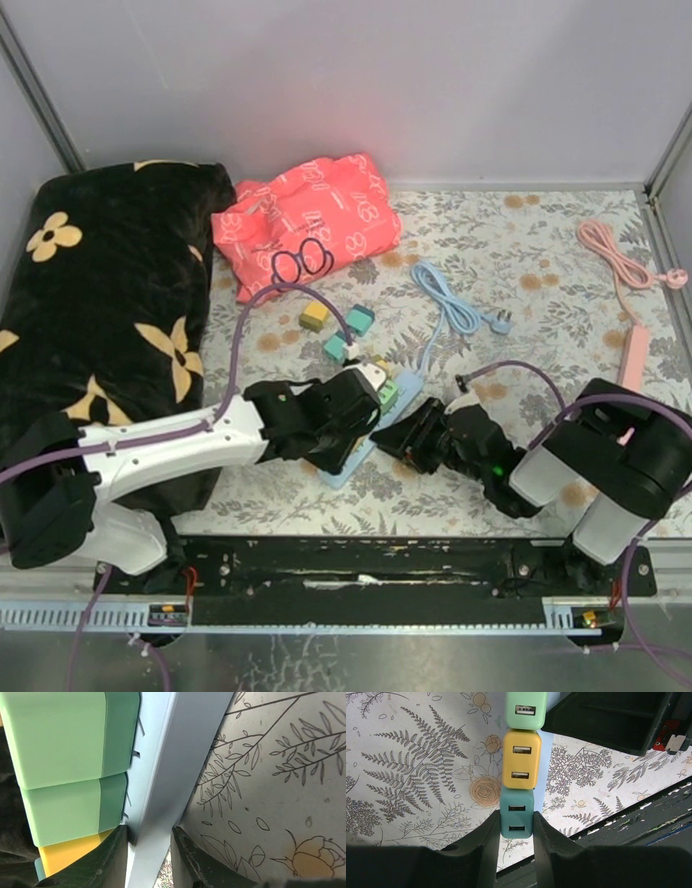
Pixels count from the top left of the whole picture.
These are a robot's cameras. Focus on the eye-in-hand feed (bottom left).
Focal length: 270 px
From this vantage point, how far off is the green plugs at (64, 720)?
A. 48 mm B. 87 mm
Answer: B.
I want to know how far the light blue power strip at (178, 758) is from the camera.
A. 41 mm B. 106 mm C. 66 mm D. 171 mm
Answer: B.
Is the spot at (211, 858) out past 60 mm from the camera?
A. No B. Yes
Answer: B.
How far is the spot at (160, 736) from me, looking through this camera?
A. 11 mm B. 22 mm C. 94 mm D. 45 mm
Answer: C.
farther from camera: the spot at (20, 834) than the spot at (338, 758)?
A. Yes B. No
Answer: A.
What's the depth to the spot at (125, 843)?
A. 126 mm B. 212 mm C. 358 mm D. 602 mm
Answer: A.
